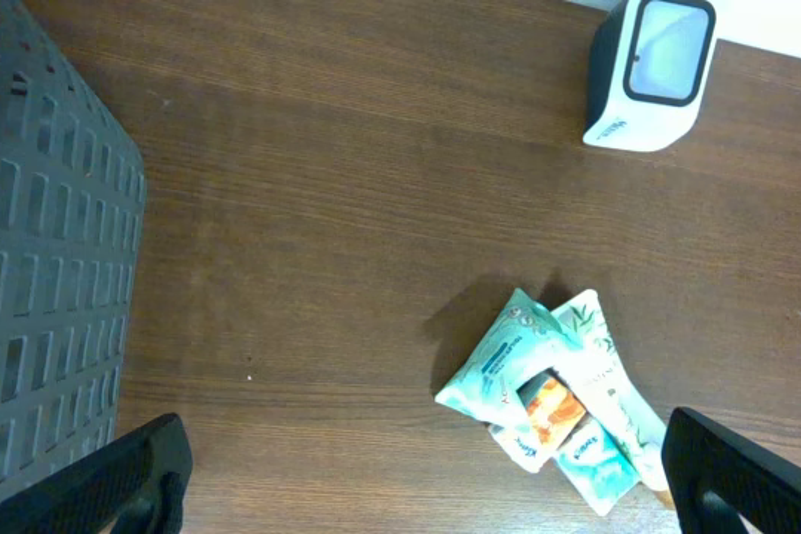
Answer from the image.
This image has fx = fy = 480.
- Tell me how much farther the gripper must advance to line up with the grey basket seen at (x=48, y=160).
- around 15.0 centimeters
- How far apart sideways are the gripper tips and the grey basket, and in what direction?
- 17.8 centimeters left
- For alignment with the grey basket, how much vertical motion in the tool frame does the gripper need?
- 2.0 centimeters up
